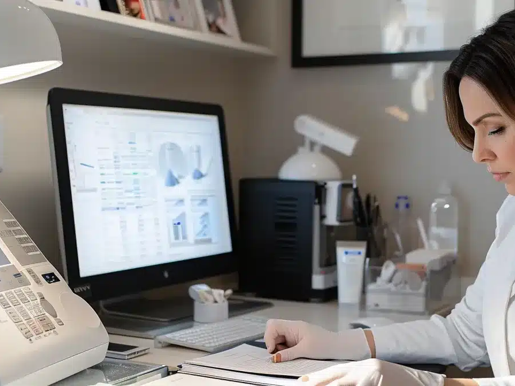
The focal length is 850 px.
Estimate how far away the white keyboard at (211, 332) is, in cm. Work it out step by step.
Endpoints: (156, 342), (269, 318)
Real size ≈ 21.7 cm
Size in the image = √((269 - 156)² + (342 - 318)²) = 116 px
Depth = focal length · real size / size in the image = 850 · 21.7 / 116 = 159.0 cm
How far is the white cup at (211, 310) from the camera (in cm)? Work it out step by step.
Endpoints: (193, 313), (228, 312)
Real size ≈ 7.4 cm
Size in the image = √((228 - 193)² + (313 - 312)²) = 35 px
Depth = focal length · real size / size in the image = 850 · 7.4 / 35 = 179.7 cm
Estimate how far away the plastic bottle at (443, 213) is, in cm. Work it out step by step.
Endpoints: (443, 180), (443, 249)
Real size ≈ 18.0 cm
Size in the image = 249 - 180 = 69 px
Depth = focal length · real size / size in the image = 850 · 18.0 / 69 = 221.7 cm
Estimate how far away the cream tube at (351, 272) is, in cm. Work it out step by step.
Endpoints: (351, 241), (351, 304)
Real size ≈ 15.3 cm
Size in the image = 304 - 241 = 63 px
Depth = focal length · real size / size in the image = 850 · 15.3 / 63 = 206.4 cm
